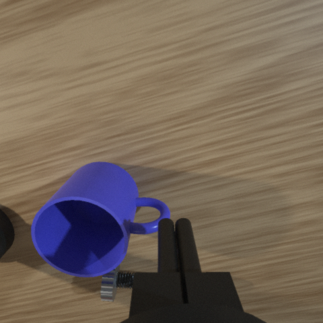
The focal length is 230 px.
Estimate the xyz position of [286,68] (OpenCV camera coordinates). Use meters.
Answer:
(0.120, -0.089, 0.225)

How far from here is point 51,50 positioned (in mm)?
222

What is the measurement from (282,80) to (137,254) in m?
0.260

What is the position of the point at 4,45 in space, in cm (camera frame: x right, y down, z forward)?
(-15.1, -11.2, 22.1)

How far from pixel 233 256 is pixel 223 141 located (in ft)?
0.512

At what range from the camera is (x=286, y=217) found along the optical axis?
280 mm

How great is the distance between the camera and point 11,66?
8.95 inches

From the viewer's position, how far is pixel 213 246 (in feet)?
0.974

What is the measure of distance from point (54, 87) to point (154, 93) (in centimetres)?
10.2

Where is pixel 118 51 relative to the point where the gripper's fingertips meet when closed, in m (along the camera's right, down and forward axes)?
(-0.050, -0.154, 0.053)

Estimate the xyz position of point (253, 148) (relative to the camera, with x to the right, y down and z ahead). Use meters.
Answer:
(0.099, -0.014, 0.252)

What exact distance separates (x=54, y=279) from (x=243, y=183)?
0.286 metres

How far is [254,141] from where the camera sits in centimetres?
25.0

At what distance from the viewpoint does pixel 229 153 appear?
25.5 cm

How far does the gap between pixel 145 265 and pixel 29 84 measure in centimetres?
25.7

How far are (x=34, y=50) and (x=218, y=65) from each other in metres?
0.179

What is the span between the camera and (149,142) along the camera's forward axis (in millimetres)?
252

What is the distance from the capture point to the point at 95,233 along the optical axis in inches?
10.48

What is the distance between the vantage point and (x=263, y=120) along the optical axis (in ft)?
0.793
